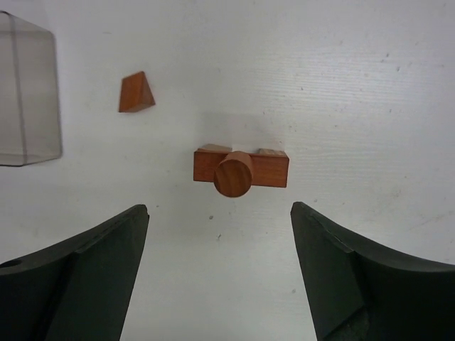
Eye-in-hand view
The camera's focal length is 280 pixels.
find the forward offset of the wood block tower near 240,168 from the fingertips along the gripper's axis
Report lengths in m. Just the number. 0.05
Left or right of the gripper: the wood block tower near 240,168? right
